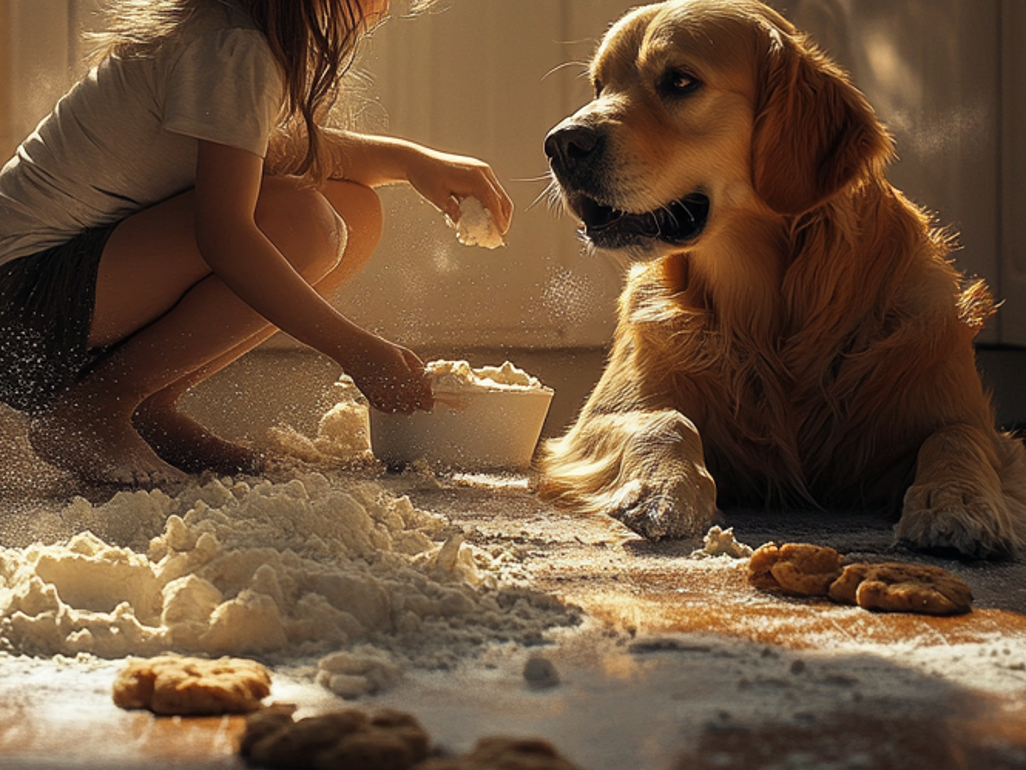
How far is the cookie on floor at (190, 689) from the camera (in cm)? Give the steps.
Endpoints: (112, 685), (270, 685)
Real size ≈ 10.8 cm
Size in pixels = 270 − 112 = 158 px
Focal length ≈ 1600 px
Distance from the camera = focal length × real size ÷ size in pixels = 1600 × 10.8 ÷ 158 = 109.4 cm
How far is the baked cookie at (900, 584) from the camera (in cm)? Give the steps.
Endpoints: (829, 586), (972, 597)
Real size ≈ 12.3 cm
Size in pixels = √((972 − 829)² + (597 − 586)²) = 143 px
Distance from the camera = focal length × real size ÷ size in pixels = 1600 × 12.3 ÷ 143 = 137.6 cm
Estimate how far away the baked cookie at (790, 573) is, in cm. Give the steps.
Endpoints: (750, 557), (842, 573)
Real size ≈ 8.4 cm
Size in pixels = √((842 − 750)² + (573 − 557)²) = 93 px
Distance from the camera = focal length × real size ÷ size in pixels = 1600 × 8.4 ÷ 93 = 144.5 cm
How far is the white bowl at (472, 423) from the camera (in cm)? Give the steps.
Endpoints: (369, 427), (542, 427)
Real size ≈ 19.9 cm
Size in pixels = 542 − 369 = 173 px
Distance from the camera = focal length × real size ÷ size in pixels = 1600 × 19.9 ÷ 173 = 184.0 cm
